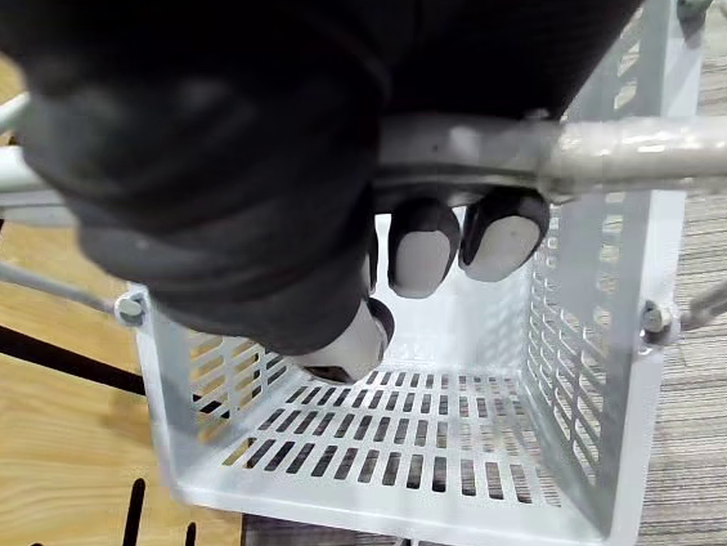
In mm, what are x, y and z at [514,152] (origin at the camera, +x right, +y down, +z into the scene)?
(25, -20, 68)

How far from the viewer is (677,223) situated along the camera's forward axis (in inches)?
6.39

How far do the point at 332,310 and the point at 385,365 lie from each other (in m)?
0.363

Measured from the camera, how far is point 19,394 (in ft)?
0.908

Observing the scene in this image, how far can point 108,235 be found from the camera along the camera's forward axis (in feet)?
0.174

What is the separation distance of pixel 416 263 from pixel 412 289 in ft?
0.033

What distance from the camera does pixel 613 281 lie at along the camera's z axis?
0.202 m

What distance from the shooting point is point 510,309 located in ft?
1.293

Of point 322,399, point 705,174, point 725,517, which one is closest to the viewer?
point 705,174

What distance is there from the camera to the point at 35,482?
277 millimetres

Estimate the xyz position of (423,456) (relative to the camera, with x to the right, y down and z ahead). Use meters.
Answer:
(0.044, 0.134, 0.278)

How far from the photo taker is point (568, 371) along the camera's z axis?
0.853ft

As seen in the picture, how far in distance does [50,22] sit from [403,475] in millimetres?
283

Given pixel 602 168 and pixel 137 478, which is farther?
pixel 137 478

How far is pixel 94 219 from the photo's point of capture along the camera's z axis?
0.169 feet

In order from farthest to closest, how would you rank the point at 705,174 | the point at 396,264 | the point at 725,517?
the point at 725,517, the point at 396,264, the point at 705,174

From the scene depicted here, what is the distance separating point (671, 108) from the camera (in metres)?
0.150

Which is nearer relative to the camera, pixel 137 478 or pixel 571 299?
pixel 571 299

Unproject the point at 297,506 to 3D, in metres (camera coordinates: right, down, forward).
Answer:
(-0.042, 0.148, 0.237)

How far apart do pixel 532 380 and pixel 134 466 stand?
1.305ft

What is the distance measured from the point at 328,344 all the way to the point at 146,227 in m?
0.046

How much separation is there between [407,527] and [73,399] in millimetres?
297
